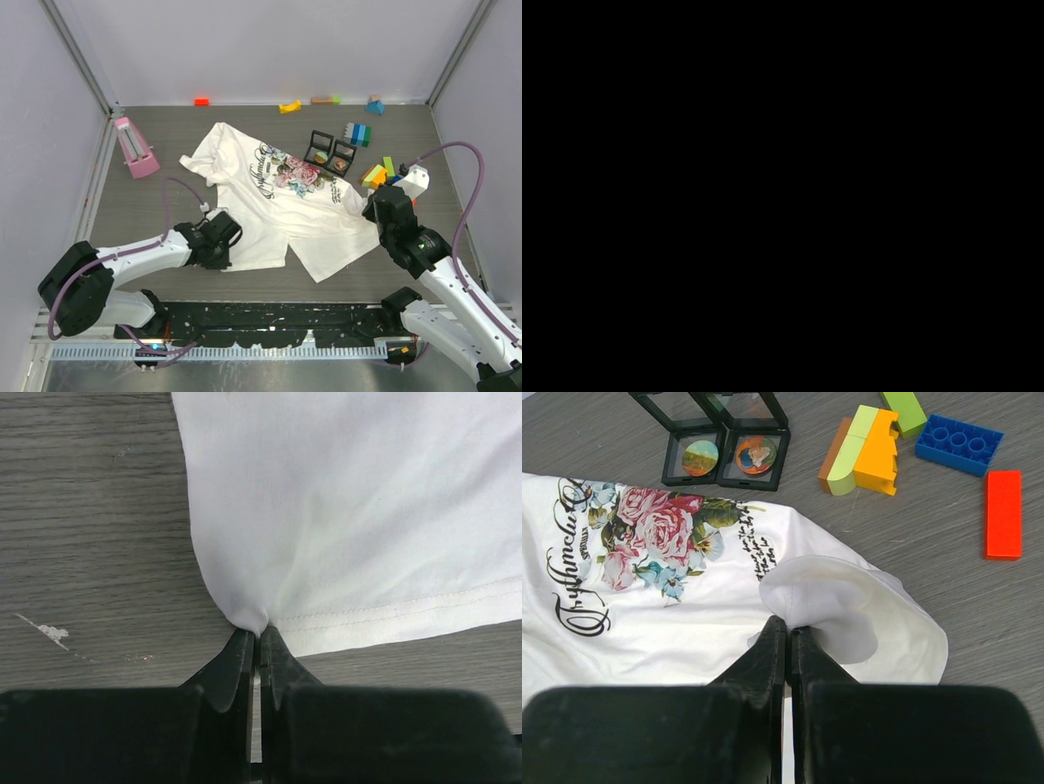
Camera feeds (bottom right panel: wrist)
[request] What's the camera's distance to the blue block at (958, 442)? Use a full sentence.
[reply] Relative to the camera, the blue block at (958, 442) sits at a depth of 0.310 meters.
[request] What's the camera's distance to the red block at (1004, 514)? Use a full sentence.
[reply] Relative to the camera, the red block at (1004, 514) sits at a depth of 0.288 meters.
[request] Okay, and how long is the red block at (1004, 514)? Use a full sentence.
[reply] Judging from the image, the red block at (1004, 514) is about 0.077 meters long.
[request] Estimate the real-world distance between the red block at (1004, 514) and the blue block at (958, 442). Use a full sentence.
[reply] The distance of the red block at (1004, 514) from the blue block at (958, 442) is about 0.076 meters.
